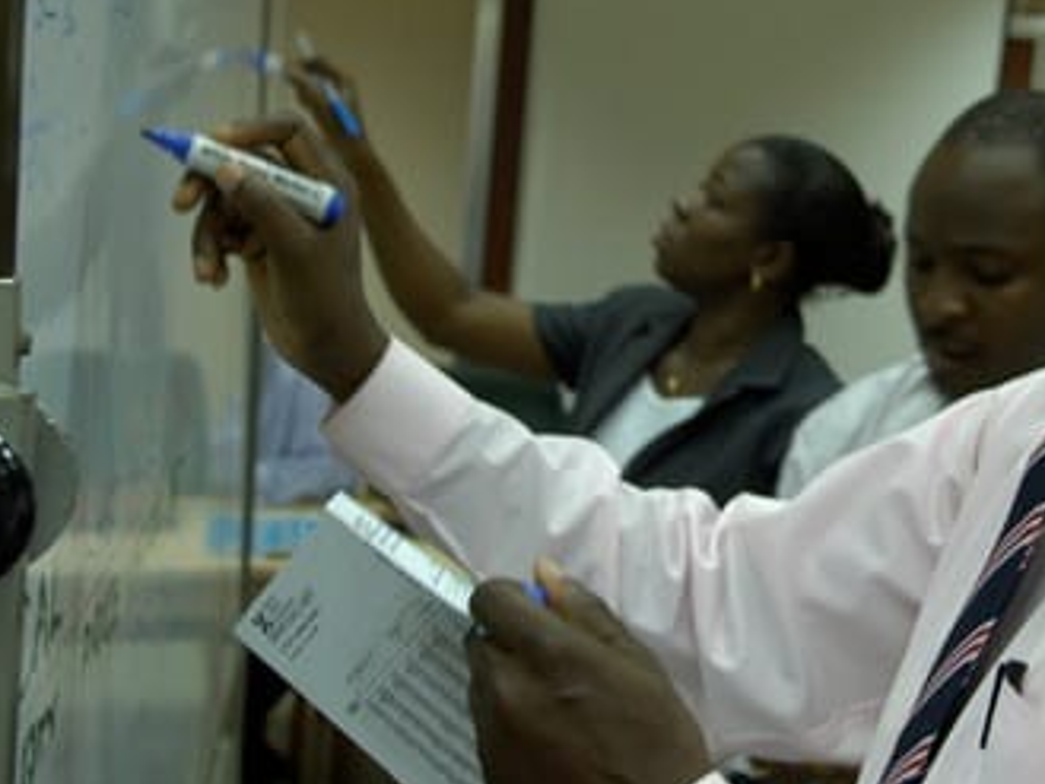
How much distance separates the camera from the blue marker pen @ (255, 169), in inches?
Approx. 46.8 in.

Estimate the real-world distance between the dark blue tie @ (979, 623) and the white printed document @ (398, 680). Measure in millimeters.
Approx. 306 mm.

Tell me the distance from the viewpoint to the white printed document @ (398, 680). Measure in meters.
Approx. 1.032 m.

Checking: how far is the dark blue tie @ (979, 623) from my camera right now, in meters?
Approx. 1.004 m.

